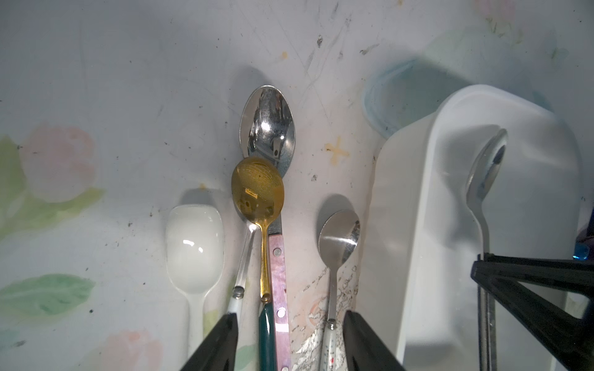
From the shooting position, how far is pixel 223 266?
0.158 m

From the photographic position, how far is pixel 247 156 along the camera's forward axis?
0.151m

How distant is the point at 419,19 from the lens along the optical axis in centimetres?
19.7

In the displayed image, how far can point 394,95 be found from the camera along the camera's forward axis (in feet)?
0.632

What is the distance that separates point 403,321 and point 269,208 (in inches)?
4.26

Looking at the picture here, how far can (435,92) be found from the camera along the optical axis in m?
0.205

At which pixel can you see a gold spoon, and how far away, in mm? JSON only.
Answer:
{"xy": [257, 189], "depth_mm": 146}

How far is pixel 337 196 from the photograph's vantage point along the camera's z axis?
18.2 centimetres

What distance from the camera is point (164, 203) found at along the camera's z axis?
0.146 meters

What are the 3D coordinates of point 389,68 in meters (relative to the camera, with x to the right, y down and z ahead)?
(0.089, -0.108, 0.190)

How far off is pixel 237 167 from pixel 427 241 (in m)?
0.194

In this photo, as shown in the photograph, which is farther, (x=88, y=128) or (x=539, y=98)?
(x=539, y=98)

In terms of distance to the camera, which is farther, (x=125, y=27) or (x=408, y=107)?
(x=408, y=107)

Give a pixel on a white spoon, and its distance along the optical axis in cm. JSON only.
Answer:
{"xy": [194, 250], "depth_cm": 14.1}

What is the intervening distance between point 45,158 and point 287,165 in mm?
152

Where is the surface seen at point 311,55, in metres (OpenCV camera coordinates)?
(0.016, -0.106, 0.170)

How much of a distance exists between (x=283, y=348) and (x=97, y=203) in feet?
0.543

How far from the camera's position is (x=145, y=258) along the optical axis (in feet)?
0.473

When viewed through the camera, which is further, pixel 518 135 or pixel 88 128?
pixel 518 135
